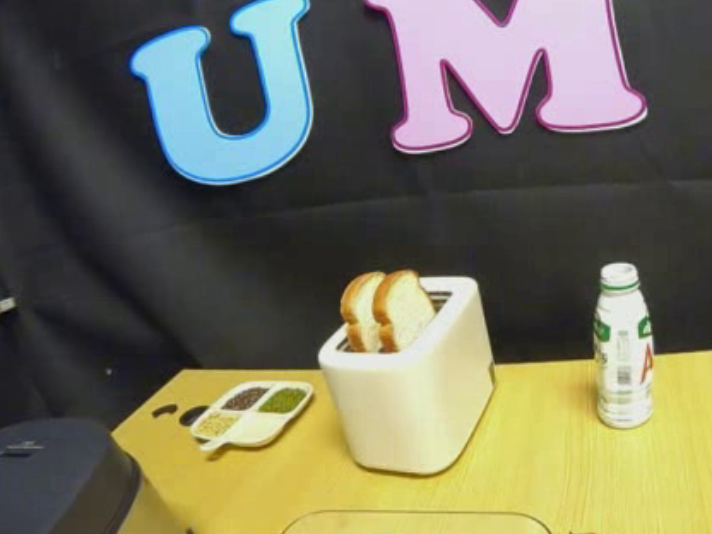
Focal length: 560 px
[request] does the surface at column 94, row 516 sit closer to the lens than the small bottle at column 622, row 348 does
(yes/no)
[reply] Yes
[request] depth from camera for the surface at column 139, row 252
Answer in m. Roughly is fine. Leave out the unit.
[reply] 0.90
[request] what is distance of the small divided tray at column 249, row 415 to the camera
Answer in m. Roughly is fine. Leave out the unit.
[reply] 0.72
